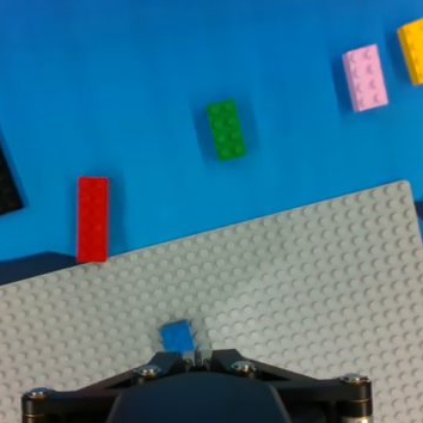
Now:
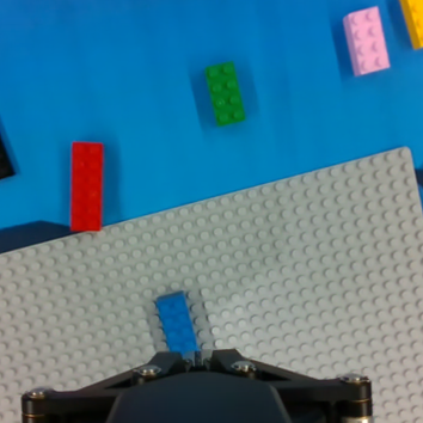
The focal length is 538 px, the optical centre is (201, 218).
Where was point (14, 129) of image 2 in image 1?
[23, 164]
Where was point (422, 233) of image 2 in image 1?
[422, 264]
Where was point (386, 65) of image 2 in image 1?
[384, 101]
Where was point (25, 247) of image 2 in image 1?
[34, 277]
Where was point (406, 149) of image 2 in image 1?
[406, 183]
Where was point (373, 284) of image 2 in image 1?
[374, 314]
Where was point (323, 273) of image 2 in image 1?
[324, 302]
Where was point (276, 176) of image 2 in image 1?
[277, 208]
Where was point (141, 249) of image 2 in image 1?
[146, 278]
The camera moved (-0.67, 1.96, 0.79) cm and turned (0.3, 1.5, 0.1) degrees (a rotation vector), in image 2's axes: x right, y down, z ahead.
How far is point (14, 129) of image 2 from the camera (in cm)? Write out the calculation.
Same point in image 1: (23, 164)
Lens distortion: small
Without the rotation = (23, 164) rotated by (-0.3, -1.5, -0.1) degrees = (7, 167)
Parallax in y = 167 - 129 = 38 px
Pixels from centre = 167 - 218 = -51 px
Depth = (focal length * move down - pixels from centre * move ahead) / parallax = (538 * 1.96 - (-51) * 0.79) / 38 = (1054.48 - (-40.29)) / 38 = 1094.77 / 38 = 28.8 cm
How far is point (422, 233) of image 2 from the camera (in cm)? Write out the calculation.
Same point in image 1: (422, 264)
Lens distortion: small
Without the rotation = (422, 264) rotated by (-0.3, -1.5, -0.1) degrees = (406, 266)
Parallax in y = 266 - 233 = 33 px
Pixels from centre = 266 - 218 = 48 px
Depth = (focal length * move down - pixels from centre * move ahead) / parallax = (538 * 1.96 - 48 * 0.79) / 33 = (1054.48 - 37.92) / 33 = 1016.56 / 33 = 30.8 cm
